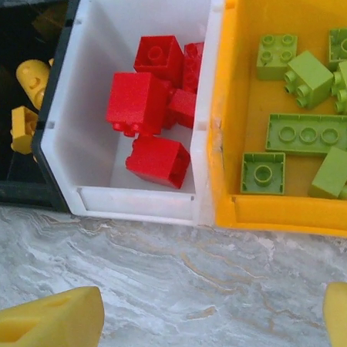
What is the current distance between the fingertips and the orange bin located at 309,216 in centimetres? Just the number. 12.0
